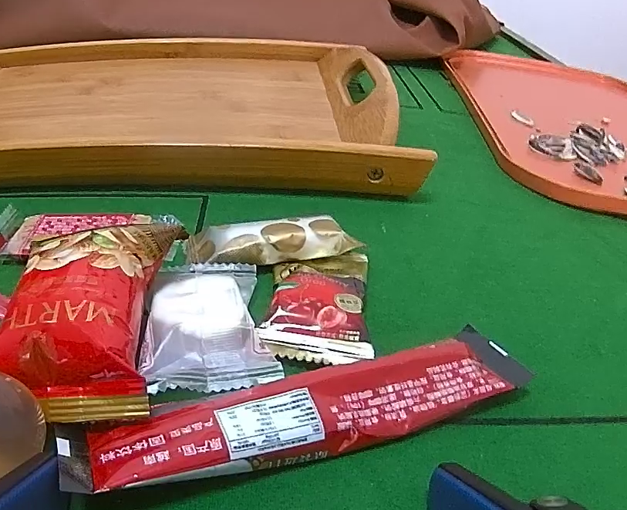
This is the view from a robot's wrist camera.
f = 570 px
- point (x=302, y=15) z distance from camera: 56.6cm
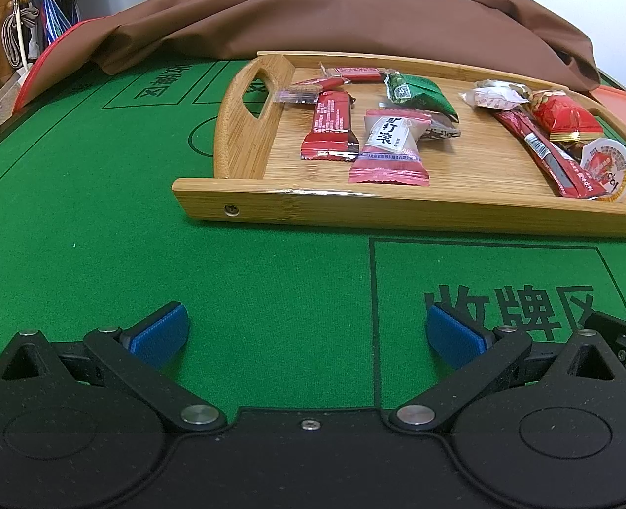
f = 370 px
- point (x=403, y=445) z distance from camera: 5.2cm
